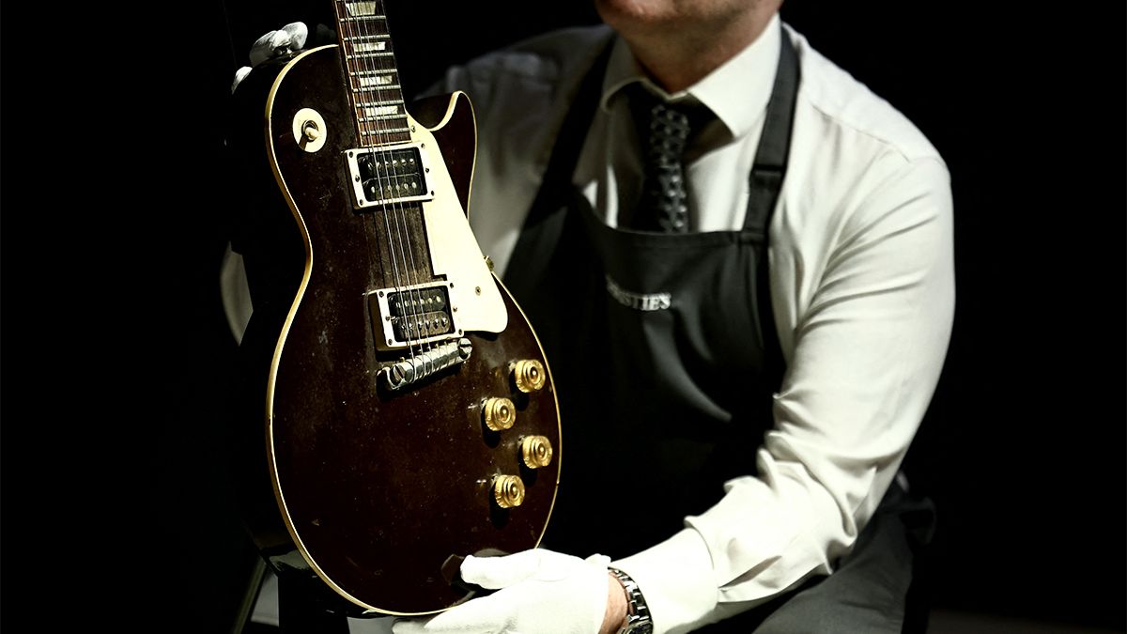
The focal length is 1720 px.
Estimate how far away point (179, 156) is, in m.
1.58
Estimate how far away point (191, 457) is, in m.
1.66
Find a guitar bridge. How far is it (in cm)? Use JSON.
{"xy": [424, 363], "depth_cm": 127.9}
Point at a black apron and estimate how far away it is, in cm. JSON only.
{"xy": [653, 344], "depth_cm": 153.9}
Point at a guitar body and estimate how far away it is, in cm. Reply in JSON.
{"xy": [343, 363], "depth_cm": 124.7}
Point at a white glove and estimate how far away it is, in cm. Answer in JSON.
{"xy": [526, 595], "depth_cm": 130.4}
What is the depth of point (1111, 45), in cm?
166.5
